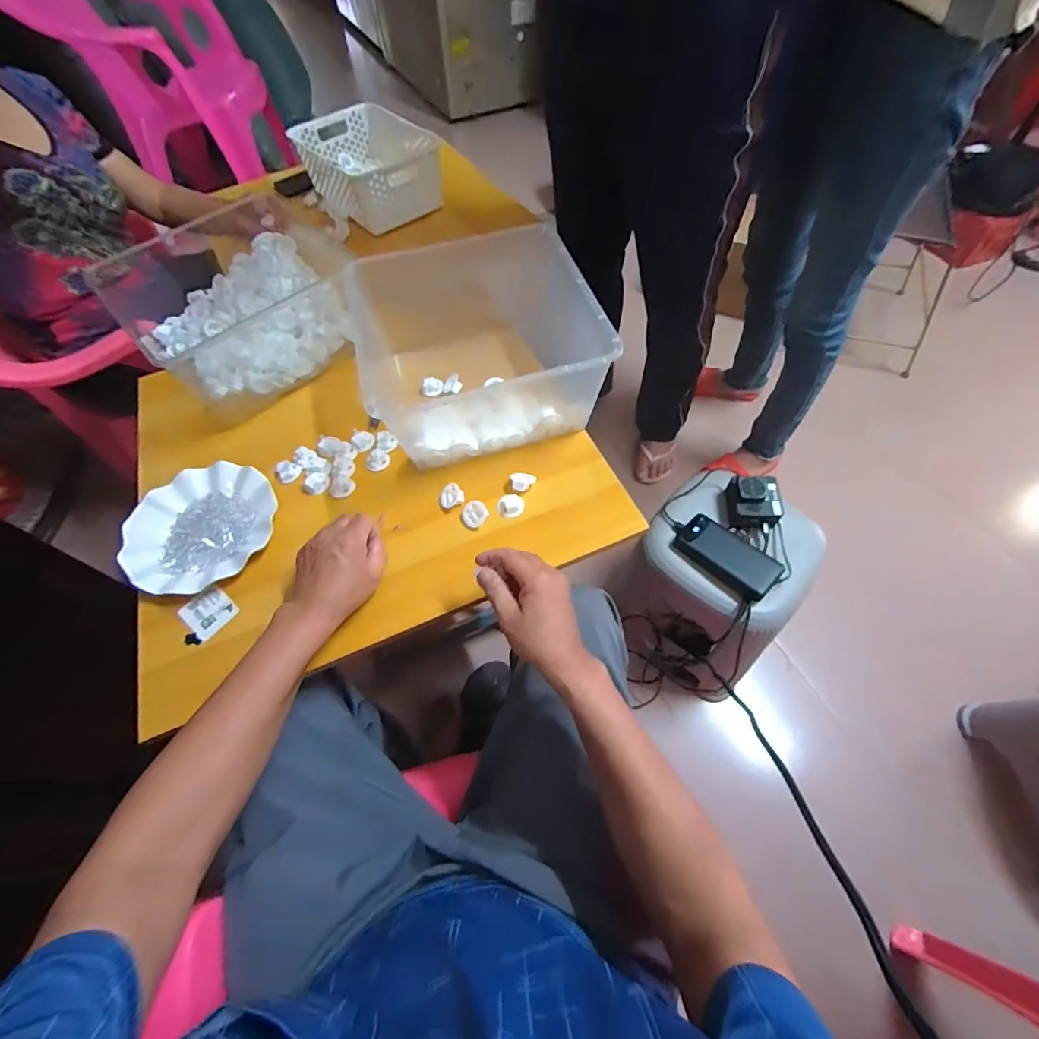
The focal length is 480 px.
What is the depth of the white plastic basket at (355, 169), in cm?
99.8
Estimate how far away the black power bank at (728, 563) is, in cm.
76.0
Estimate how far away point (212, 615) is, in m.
0.553
